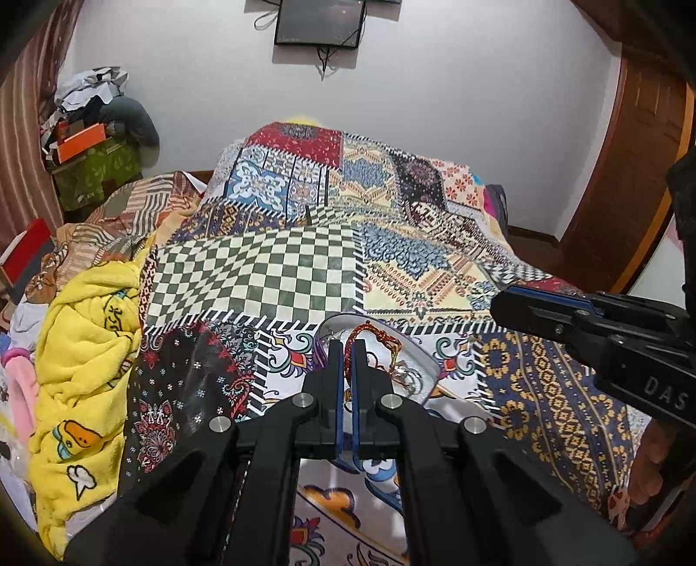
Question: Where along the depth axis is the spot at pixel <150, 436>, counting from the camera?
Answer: roughly 6.8 in

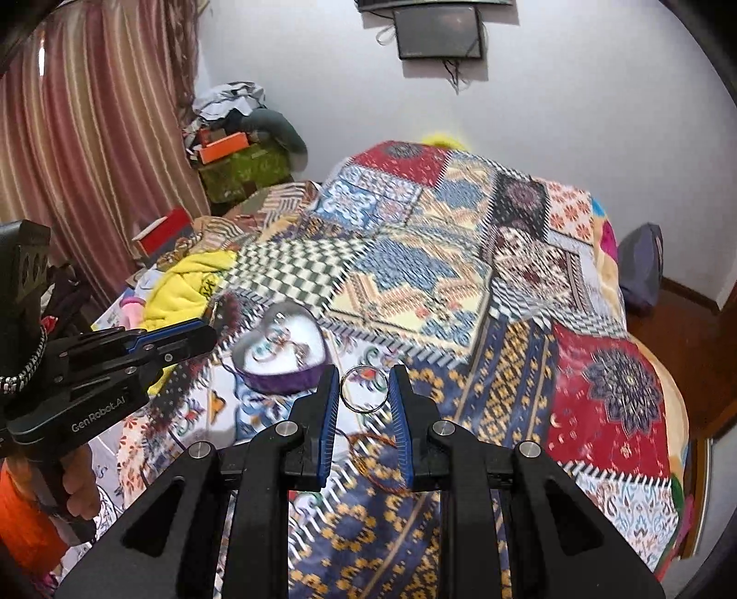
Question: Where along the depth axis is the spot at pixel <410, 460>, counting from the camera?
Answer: roughly 2.7 in

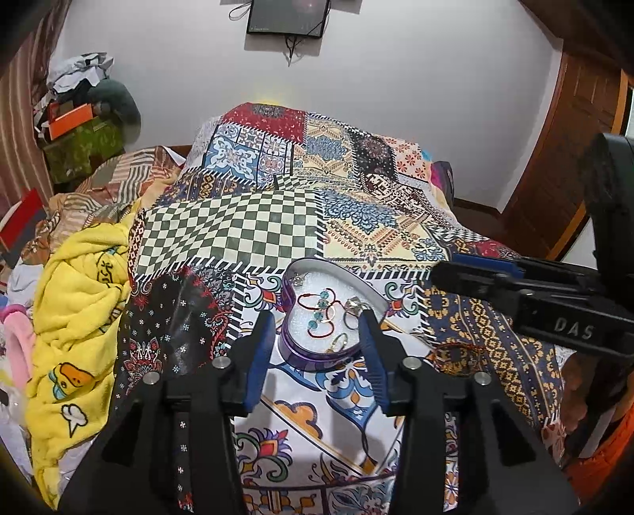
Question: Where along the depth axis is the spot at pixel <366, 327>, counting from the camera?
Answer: roughly 4.1 in

